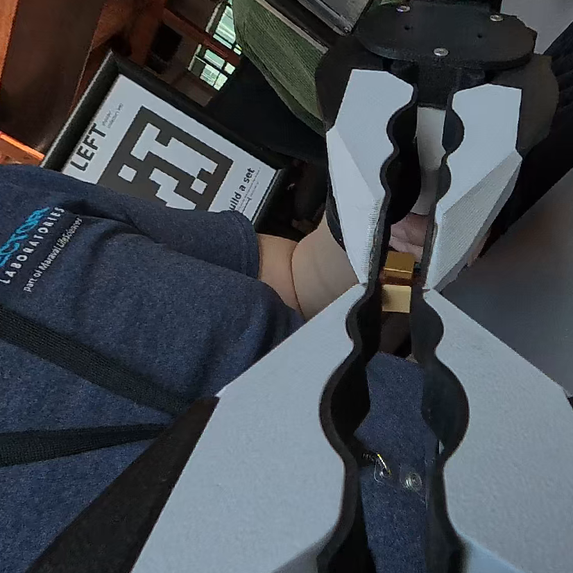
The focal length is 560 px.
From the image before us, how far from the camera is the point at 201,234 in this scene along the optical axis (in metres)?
0.463

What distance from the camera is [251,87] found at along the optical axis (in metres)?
1.483

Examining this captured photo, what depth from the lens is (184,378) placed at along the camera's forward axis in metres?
0.314

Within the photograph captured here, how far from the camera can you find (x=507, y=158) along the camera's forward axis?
174 mm

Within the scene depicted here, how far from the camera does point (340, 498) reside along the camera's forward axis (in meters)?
0.074

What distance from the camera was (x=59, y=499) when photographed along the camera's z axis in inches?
10.42

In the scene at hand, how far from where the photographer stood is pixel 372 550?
244 mm
